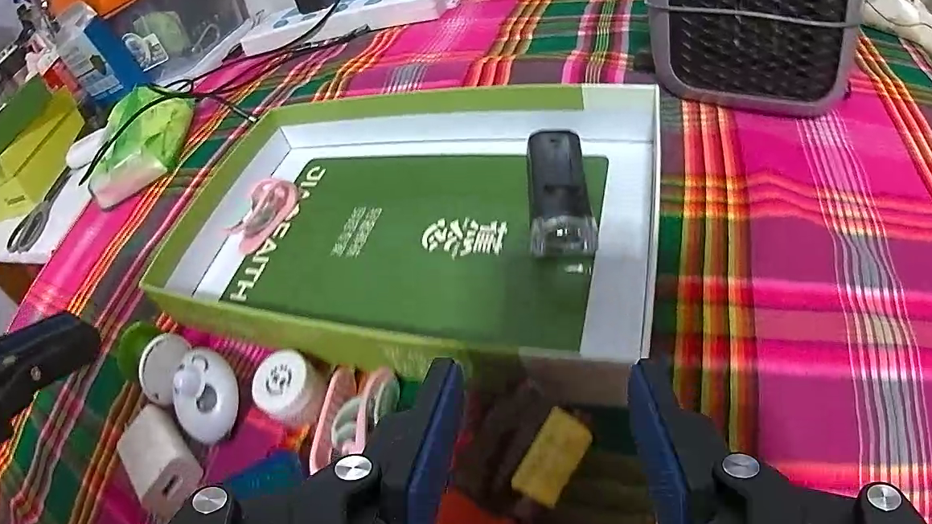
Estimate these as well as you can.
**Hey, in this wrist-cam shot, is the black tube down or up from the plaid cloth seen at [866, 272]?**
up

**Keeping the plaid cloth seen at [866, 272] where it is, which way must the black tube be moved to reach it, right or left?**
right

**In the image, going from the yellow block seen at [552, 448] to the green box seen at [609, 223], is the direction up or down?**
up

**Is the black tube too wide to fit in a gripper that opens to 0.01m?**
yes

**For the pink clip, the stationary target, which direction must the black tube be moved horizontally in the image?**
left

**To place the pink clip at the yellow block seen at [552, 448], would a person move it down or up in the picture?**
down

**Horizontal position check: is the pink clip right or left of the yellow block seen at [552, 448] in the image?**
left

